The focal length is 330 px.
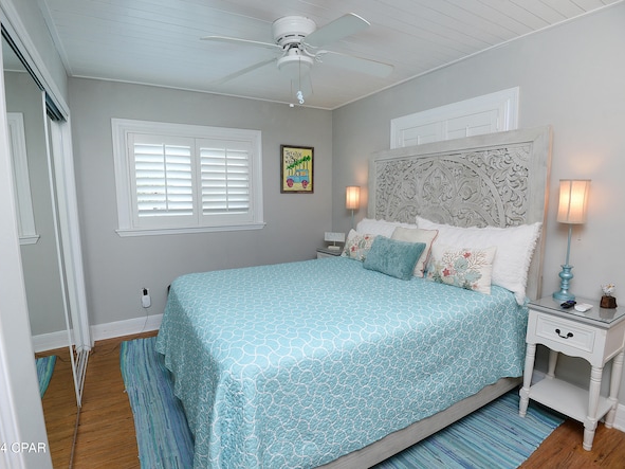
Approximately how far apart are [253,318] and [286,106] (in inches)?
123

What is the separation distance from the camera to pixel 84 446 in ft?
6.36

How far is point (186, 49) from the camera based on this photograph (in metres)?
2.54

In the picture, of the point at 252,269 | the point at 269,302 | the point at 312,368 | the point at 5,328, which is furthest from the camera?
the point at 252,269

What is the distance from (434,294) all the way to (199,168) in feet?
9.10

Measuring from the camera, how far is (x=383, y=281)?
2.54 m

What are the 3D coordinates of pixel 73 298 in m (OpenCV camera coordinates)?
(-1.89, 0.50, 2.59)

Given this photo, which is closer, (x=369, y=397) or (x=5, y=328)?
(x=5, y=328)

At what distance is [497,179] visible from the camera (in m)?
2.65

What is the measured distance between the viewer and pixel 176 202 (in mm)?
3586

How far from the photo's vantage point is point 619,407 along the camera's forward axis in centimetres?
216

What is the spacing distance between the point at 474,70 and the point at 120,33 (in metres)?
2.73

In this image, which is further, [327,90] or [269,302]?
[327,90]

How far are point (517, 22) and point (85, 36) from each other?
2.96 m

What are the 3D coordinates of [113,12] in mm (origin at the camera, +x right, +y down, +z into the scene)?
(-1216, -1358, 2011)

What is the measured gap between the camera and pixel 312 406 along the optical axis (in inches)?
57.5

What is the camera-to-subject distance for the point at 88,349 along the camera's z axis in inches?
119

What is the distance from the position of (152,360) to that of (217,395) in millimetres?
1927

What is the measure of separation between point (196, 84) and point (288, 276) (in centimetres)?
221

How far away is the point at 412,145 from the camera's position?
337 cm

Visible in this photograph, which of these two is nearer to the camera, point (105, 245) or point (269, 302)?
point (269, 302)

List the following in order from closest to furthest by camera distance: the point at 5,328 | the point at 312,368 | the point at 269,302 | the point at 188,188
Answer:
the point at 5,328 → the point at 312,368 → the point at 269,302 → the point at 188,188

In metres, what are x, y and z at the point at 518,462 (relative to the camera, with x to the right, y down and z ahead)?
(1.14, 1.25, 1.86)
